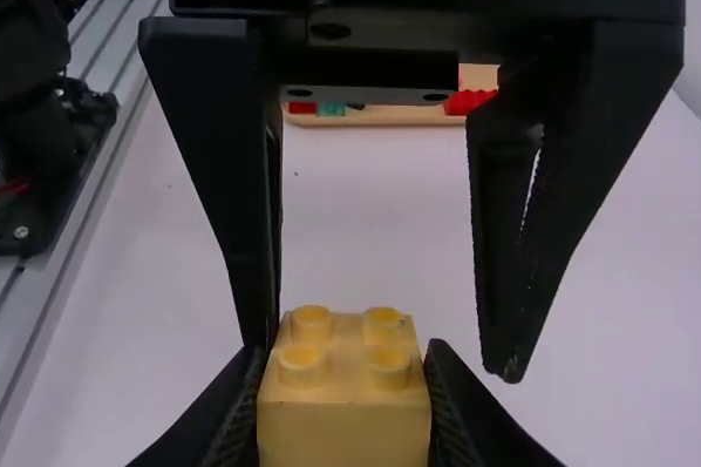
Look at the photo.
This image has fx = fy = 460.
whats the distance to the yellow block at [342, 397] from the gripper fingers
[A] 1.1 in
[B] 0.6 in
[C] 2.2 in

[B]

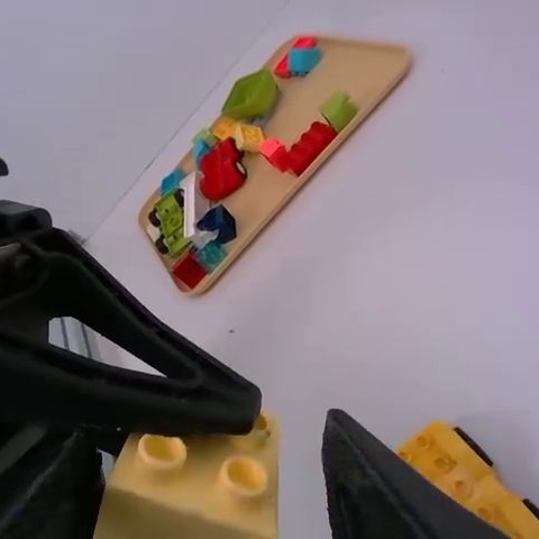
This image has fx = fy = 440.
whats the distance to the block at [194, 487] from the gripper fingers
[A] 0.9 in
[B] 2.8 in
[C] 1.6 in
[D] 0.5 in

[D]

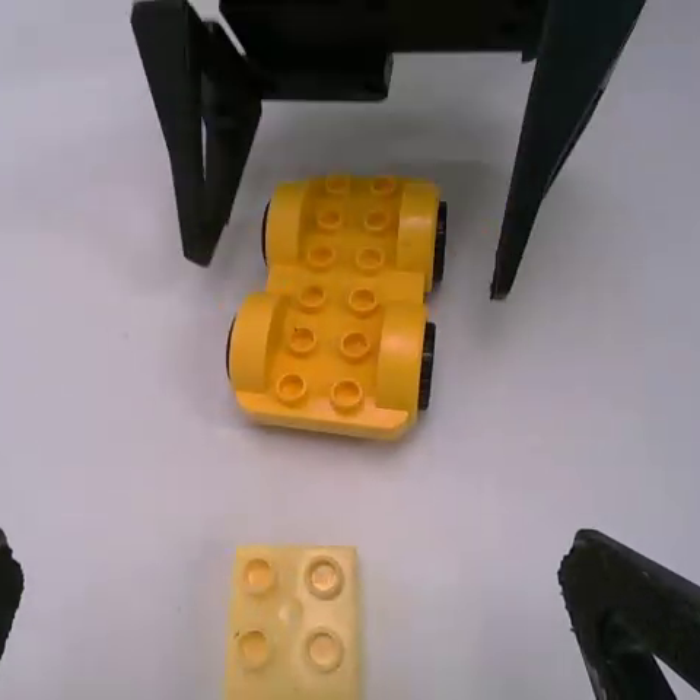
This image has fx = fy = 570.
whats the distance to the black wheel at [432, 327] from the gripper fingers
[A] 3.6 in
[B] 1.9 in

[A]

